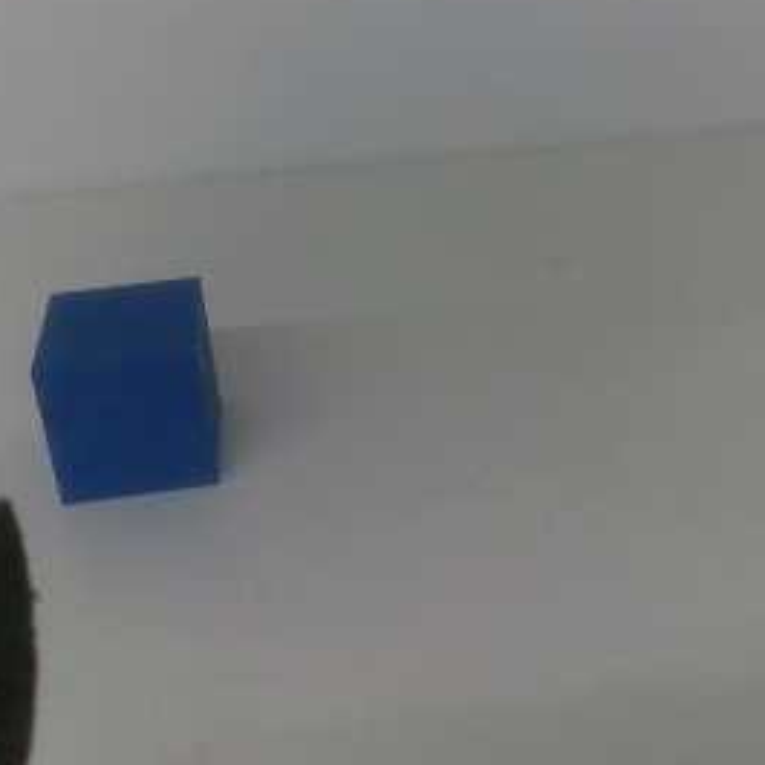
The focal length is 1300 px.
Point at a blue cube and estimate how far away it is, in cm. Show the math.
Location: (128, 394)
Edge pixels: (112, 288), (140, 494)
Span in the image = √((140 - 112)² + (494 - 288)²) = 208 px
Actual span ≈ 6.8 cm
Distance = focal length · actual span / span in the image = 1300 · 6.8 / 208 = 42.5 cm
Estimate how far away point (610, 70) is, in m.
0.63
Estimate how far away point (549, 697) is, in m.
0.33
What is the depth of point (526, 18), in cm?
61.3
